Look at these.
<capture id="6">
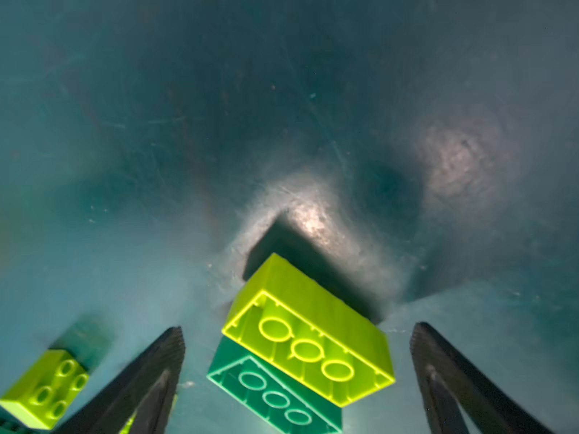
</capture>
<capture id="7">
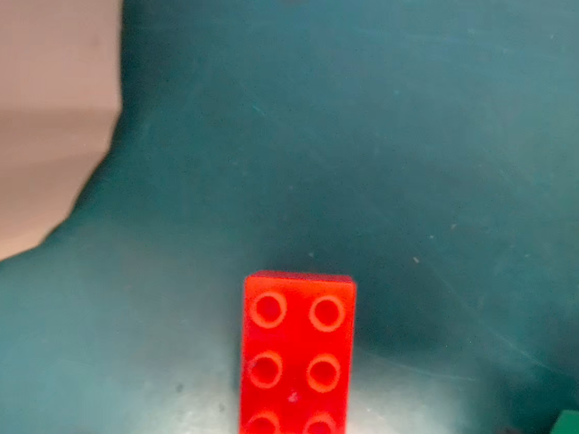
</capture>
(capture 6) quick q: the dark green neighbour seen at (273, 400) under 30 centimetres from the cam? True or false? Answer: True
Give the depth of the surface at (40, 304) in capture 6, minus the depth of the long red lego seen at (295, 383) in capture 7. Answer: 5.9 centimetres
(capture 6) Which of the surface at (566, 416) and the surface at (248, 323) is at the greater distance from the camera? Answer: The surface at (566, 416)
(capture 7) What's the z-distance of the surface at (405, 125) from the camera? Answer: Roughly 11.6 centimetres
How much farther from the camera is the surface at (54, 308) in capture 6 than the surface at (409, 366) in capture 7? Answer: 4.2 centimetres
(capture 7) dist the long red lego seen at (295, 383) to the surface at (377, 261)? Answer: Roughly 4.6 centimetres
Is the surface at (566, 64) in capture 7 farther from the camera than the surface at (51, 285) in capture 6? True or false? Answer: False
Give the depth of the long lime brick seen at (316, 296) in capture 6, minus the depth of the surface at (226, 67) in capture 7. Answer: -2.4 centimetres
